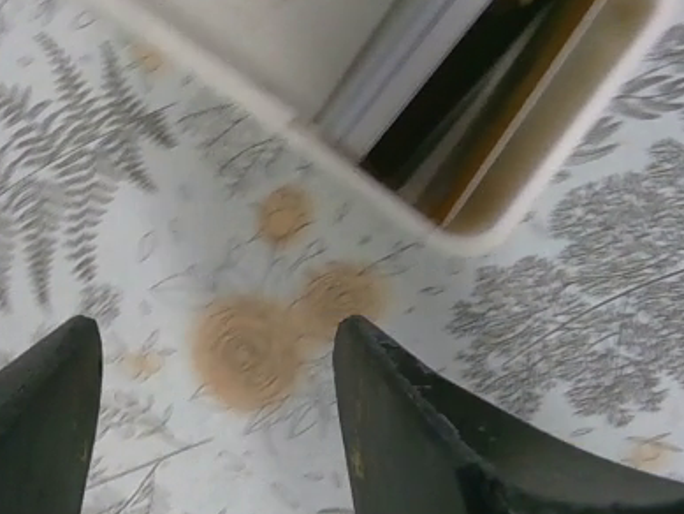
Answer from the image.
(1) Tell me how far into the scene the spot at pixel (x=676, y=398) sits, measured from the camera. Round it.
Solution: Roughly 0.29 m from the viewpoint.
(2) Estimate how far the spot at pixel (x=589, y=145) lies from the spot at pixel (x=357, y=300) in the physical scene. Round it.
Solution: Around 0.10 m, point to point.
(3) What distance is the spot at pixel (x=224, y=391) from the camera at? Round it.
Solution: Around 0.30 m.
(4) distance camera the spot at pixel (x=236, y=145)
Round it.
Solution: Somewhere near 0.28 m.
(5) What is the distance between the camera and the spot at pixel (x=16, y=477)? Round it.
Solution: Close to 0.08 m.
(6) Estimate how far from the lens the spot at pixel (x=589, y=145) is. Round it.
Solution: It's about 0.28 m away.
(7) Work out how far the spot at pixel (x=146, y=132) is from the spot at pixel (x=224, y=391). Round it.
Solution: My estimate is 0.11 m.
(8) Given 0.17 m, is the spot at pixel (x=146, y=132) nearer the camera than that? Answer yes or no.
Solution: No
